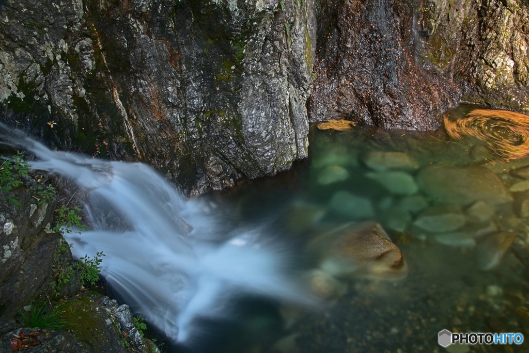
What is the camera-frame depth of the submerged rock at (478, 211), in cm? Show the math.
Edge pixels: (465, 211), (494, 211)
Physical size parallel to the image plane ≈ 38.2 cm
Size in pixels = 494 − 465 = 29 px
Focal length ≈ 390 px
Depth = focal length × physical size / size in pixels = 390 × 38.2 / 29 = 513.7 cm
